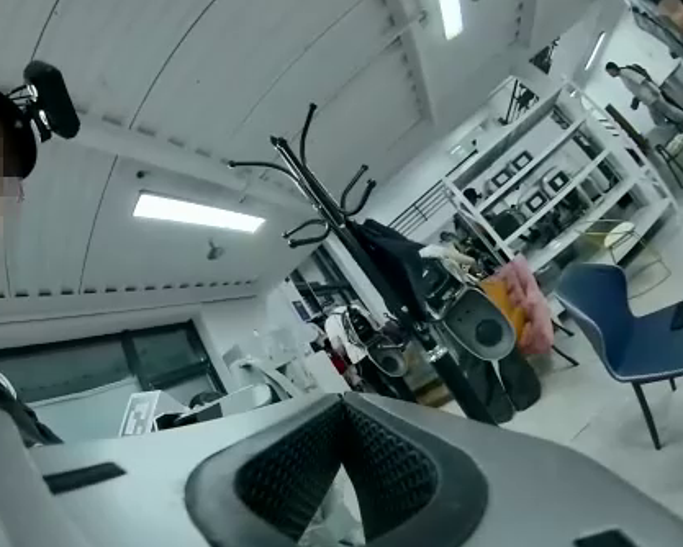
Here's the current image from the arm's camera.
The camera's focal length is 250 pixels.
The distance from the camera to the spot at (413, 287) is 0.50 meters.
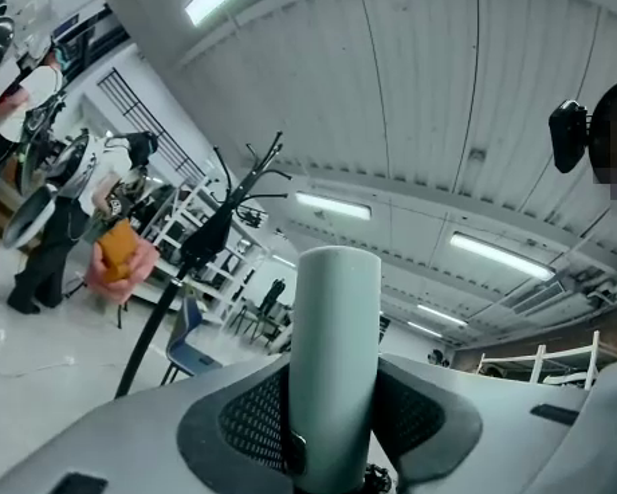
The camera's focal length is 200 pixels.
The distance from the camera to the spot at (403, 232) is 2.87 meters.
